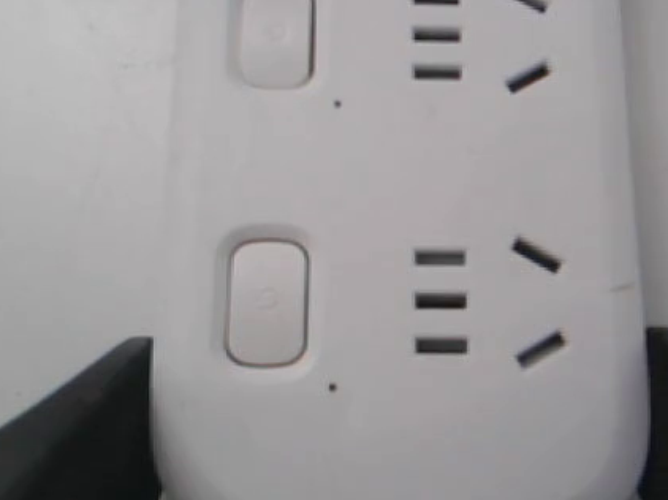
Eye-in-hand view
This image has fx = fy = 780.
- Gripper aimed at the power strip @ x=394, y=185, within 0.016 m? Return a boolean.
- False
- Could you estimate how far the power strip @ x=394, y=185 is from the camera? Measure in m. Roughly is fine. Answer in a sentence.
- I'd say 0.11 m.
